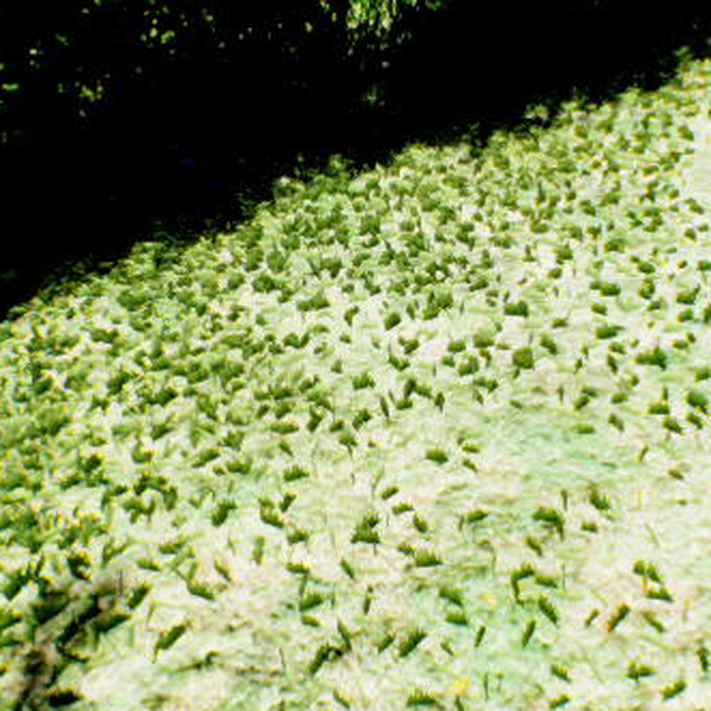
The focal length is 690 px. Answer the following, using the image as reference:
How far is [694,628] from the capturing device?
2.55m

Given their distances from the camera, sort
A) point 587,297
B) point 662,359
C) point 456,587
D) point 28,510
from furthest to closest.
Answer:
point 587,297 → point 662,359 → point 28,510 → point 456,587

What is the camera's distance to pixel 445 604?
269 cm

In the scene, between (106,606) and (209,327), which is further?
(209,327)

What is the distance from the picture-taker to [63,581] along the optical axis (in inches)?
117

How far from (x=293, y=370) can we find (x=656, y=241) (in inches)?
94.0

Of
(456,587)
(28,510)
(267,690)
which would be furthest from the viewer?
(28,510)

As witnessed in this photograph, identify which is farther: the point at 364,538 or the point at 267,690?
the point at 364,538

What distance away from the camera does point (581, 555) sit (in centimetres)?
278

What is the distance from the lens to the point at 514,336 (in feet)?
12.1

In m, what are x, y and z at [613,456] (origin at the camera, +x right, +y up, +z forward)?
(1.14, -0.43, 3.09)

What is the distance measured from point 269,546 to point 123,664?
65 cm

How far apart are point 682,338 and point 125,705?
9.82ft

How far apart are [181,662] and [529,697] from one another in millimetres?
1230

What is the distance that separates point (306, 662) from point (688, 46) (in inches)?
264

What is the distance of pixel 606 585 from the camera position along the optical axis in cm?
269

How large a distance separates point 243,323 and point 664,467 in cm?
224

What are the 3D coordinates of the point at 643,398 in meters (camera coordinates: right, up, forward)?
(1.38, -0.19, 3.31)

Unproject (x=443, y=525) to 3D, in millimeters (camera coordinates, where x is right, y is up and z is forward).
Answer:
(366, -676, 2930)

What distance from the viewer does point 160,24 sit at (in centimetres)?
548

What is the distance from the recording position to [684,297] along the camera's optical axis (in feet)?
12.2

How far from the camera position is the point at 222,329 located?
3.92 meters

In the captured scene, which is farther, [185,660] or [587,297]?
[587,297]
